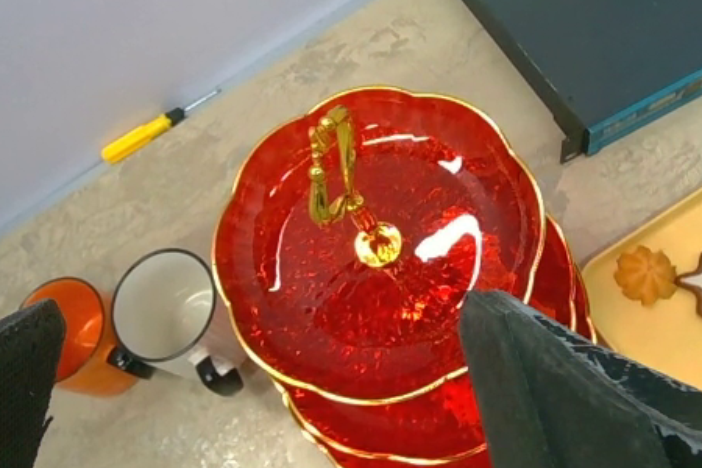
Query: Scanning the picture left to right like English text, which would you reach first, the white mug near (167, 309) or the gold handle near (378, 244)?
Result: The white mug.
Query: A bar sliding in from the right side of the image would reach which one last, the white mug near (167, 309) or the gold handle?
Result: The white mug.
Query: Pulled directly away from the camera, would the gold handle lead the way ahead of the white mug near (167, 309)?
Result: No.
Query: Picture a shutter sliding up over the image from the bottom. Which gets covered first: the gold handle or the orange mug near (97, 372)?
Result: The orange mug.
